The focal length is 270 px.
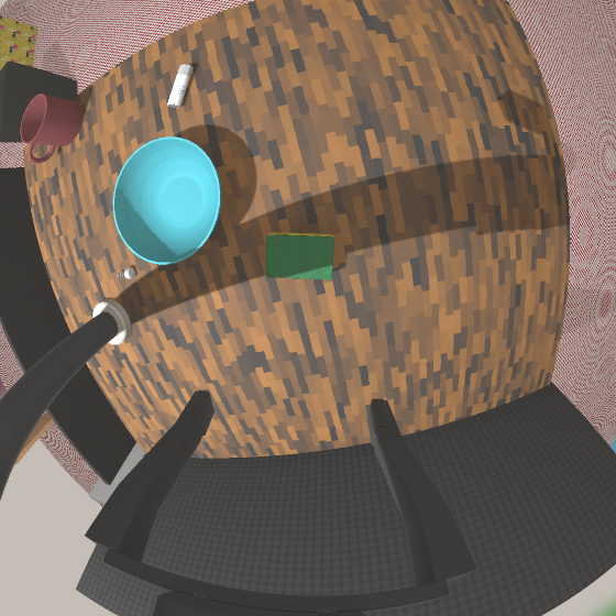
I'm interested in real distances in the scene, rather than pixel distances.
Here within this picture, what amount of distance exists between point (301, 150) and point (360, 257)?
0.573 ft

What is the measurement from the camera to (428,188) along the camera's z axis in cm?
34.3

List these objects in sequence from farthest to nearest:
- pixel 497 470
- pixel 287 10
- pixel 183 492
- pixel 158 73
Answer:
1. pixel 183 492
2. pixel 497 470
3. pixel 158 73
4. pixel 287 10

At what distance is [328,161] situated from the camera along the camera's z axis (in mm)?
337

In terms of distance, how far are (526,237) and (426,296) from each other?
22.0cm

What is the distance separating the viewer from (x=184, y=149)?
30.0cm

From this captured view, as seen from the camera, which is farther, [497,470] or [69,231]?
[69,231]

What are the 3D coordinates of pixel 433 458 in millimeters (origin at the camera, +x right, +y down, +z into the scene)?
(244, 290, 437)

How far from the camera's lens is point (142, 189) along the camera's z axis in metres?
0.333

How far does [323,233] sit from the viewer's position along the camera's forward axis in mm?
375

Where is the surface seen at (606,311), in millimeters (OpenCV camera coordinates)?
(2547, 33, 1333)

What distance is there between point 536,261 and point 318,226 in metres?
0.396

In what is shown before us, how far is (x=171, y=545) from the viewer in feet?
1.128

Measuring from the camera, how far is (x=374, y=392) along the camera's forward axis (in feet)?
1.551

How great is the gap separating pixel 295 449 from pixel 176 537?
1.072ft

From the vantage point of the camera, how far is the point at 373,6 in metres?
0.228

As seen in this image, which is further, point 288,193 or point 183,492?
point 183,492
